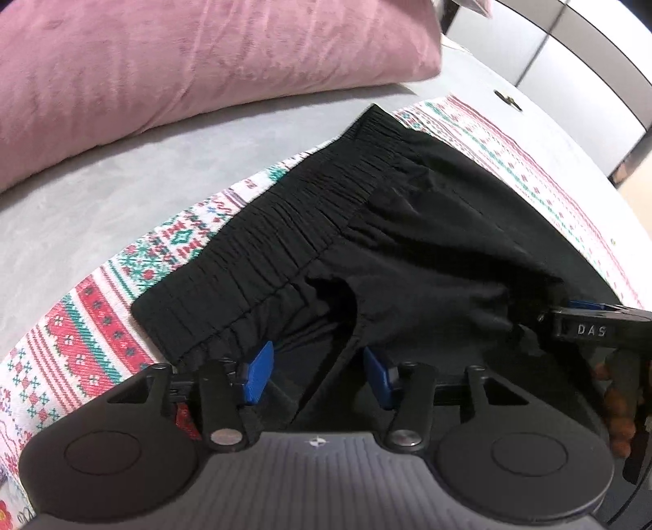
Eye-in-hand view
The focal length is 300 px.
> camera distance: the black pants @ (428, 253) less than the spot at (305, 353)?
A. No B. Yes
A
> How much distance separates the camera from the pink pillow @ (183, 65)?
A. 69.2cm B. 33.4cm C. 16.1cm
C
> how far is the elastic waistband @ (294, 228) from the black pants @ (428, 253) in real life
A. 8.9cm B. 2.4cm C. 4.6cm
A
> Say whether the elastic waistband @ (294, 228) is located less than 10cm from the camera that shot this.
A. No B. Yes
A
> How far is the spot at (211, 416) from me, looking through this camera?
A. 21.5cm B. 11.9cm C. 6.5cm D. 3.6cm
C
